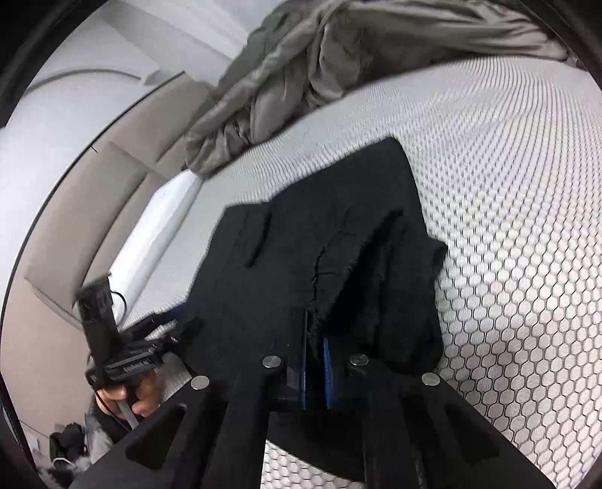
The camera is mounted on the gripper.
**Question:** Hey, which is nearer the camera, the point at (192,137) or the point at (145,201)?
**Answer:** The point at (192,137).

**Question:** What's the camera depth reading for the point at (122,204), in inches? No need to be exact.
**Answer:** 37 inches or so.

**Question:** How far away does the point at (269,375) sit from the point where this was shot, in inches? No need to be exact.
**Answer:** The camera is 3 inches from the point at (269,375).

